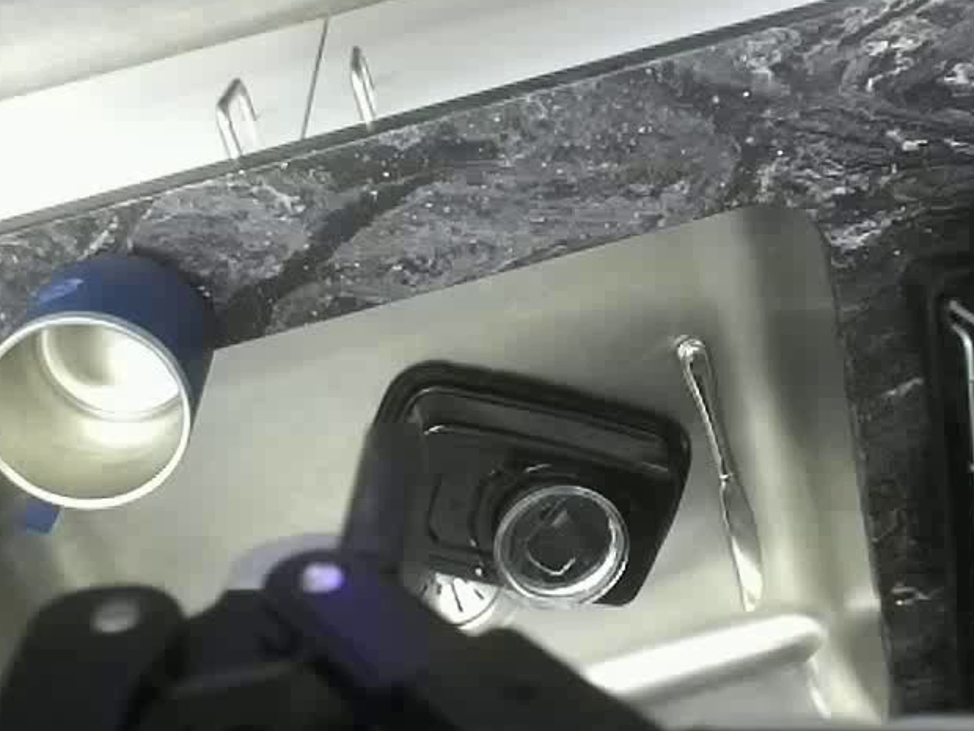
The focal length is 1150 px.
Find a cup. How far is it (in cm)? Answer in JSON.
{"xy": [93, 379], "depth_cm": 56.9}
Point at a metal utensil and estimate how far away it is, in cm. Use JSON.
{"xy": [742, 532], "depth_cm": 83.2}
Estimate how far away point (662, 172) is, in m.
0.58
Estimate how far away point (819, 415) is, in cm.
70.8
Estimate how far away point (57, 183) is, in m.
0.60
